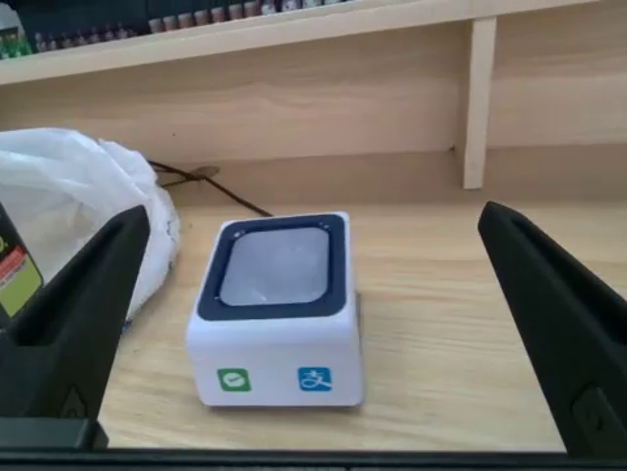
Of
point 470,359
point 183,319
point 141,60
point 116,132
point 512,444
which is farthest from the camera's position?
point 116,132

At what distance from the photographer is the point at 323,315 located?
0.751ft

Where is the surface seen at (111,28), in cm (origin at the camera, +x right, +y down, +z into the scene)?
(-91.2, -93.7, 186.7)

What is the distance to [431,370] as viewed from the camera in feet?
0.88

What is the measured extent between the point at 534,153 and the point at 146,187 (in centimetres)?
41.7

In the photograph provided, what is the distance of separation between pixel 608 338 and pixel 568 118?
474 mm

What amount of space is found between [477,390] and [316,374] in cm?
9.5

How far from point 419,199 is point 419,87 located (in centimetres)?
14.3

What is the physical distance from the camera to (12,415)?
0.06 meters

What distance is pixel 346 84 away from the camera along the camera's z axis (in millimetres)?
513

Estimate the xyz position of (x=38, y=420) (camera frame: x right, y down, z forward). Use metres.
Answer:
(-0.041, 0.028, 0.061)

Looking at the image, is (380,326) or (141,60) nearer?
(380,326)

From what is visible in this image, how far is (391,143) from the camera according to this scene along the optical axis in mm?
540

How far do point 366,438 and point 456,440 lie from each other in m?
0.05

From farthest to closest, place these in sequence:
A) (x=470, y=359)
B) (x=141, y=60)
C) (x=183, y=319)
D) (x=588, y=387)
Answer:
(x=141, y=60), (x=183, y=319), (x=470, y=359), (x=588, y=387)

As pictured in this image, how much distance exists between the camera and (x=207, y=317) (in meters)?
0.24

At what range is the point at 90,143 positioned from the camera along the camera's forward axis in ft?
1.39

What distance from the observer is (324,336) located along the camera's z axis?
22.4cm

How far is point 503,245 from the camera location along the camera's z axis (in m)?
0.11

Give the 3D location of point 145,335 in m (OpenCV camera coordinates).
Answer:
(-0.129, 0.077, 0.321)

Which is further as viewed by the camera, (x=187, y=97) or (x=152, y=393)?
(x=187, y=97)

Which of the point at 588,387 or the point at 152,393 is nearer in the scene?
the point at 588,387

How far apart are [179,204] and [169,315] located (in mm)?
210
